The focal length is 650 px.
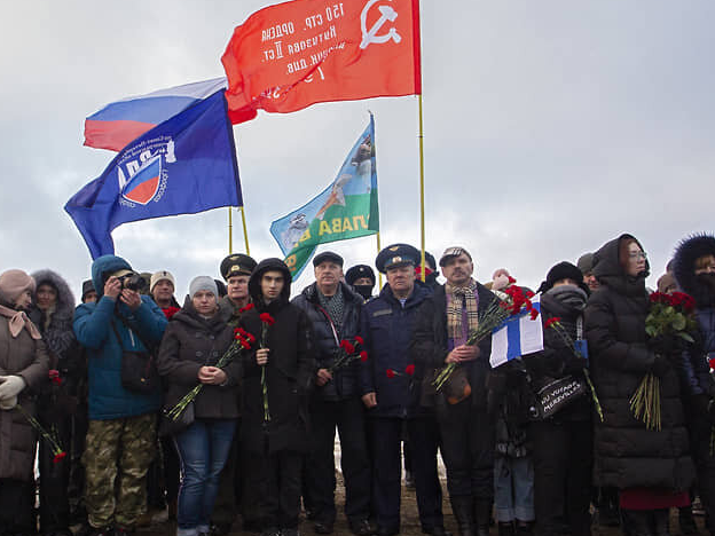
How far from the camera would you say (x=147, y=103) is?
9.10m

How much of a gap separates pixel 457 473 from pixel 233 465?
217cm

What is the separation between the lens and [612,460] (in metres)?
4.88

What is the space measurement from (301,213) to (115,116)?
3.12 metres

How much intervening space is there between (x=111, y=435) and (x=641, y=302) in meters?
4.20

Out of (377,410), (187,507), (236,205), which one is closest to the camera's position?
(187,507)

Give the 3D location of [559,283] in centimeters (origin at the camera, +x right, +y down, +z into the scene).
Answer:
(178, 14, 604)

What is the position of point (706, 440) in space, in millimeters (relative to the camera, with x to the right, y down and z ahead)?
(2604, 1302, 5220)

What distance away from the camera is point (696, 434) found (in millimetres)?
5228

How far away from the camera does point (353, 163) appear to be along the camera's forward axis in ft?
27.0

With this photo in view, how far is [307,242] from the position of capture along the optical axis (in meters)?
8.26

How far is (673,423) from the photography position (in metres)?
4.92

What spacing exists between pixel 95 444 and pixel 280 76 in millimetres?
5256

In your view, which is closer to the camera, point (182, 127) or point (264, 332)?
point (264, 332)

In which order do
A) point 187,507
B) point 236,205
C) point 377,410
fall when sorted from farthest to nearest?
point 236,205, point 377,410, point 187,507

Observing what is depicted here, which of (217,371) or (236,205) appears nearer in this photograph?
(217,371)

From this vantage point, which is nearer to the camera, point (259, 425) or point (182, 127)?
point (259, 425)

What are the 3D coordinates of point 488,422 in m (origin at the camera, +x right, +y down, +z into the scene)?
(1.00, 1.19, 5.14)

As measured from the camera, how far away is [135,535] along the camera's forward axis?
560cm

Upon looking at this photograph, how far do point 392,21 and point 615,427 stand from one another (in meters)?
5.18

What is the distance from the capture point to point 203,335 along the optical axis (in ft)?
17.1

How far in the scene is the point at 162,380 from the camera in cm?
537

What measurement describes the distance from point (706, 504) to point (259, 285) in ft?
12.5
